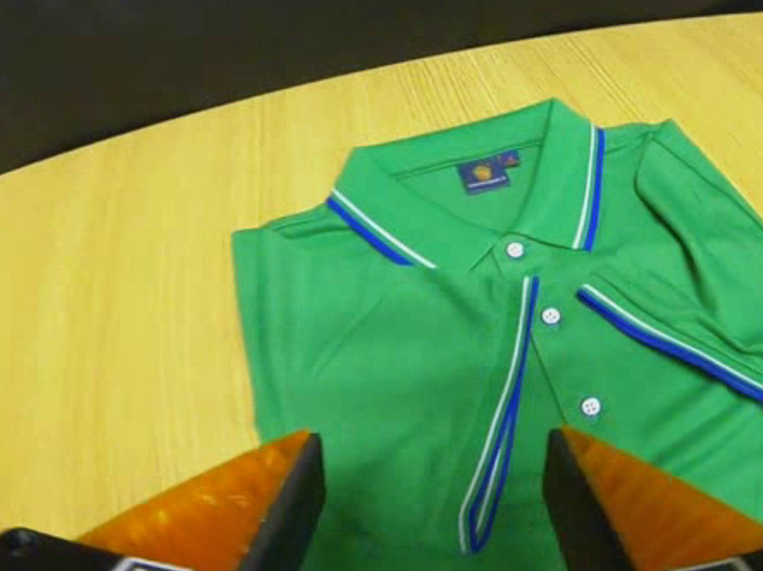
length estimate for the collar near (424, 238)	6 in
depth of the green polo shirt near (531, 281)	11 in
